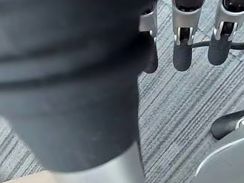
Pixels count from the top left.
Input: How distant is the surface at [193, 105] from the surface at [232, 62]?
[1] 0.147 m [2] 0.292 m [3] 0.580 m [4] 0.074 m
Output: [1]
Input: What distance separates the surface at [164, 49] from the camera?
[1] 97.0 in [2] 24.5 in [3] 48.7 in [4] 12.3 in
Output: [2]
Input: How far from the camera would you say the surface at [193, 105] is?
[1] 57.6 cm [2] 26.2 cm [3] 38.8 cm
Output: [1]
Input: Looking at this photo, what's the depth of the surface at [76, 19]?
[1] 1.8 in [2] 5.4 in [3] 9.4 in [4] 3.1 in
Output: [1]
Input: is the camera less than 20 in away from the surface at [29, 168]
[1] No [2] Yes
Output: [1]
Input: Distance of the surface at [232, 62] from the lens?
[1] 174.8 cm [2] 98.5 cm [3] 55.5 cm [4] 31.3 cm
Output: [3]
